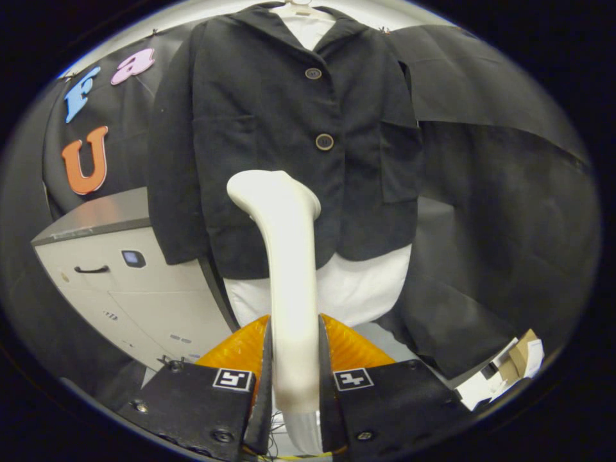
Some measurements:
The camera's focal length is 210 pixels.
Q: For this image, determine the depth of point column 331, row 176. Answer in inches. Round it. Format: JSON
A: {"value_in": 10}
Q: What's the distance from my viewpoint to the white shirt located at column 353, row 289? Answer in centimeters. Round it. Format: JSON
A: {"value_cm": 34}
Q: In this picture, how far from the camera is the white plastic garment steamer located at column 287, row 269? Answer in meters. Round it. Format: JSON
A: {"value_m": 0.13}
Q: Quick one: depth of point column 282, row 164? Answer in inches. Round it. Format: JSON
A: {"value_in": 9}
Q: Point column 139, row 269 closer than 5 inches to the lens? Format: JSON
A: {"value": false}
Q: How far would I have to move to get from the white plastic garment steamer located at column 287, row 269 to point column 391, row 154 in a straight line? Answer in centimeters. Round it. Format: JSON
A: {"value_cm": 26}
